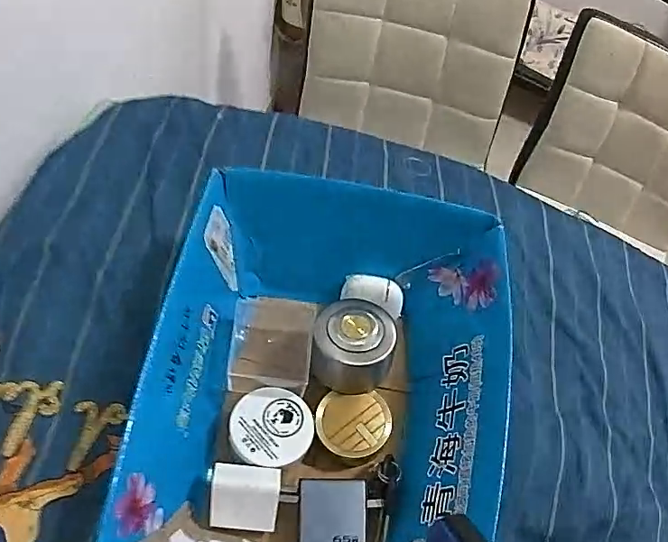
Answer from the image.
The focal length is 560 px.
Say the depth of the surface at (378, 55). Use centimetres.
Answer:
107.3 cm
i need the depth for the surface at (48, 319)
Use centimetres.
Answer:
46.9 cm
Pick the farther one: the surface at (38, 333) or the surface at (293, 135).
Answer:
the surface at (293, 135)
Need the camera-distance difference: the surface at (208, 395) minus the surface at (220, 534). Use centimetres.
Answer:
5.9 cm
Tell me the distance from the camera to the surface at (488, 292). Use centimetres.
Answer:
44.0 cm
What's the as-the-crow-flies distance from the surface at (293, 135) to the surface at (48, 319)? Use centimetres.
Answer:
35.8 cm
How far is the surface at (208, 395) away from the surface at (488, 292)? Use centimetres.
Answer:
24.3 cm
How far off is the surface at (378, 55) from the surface at (38, 333)? Use centimetres.
Answer:
87.4 cm
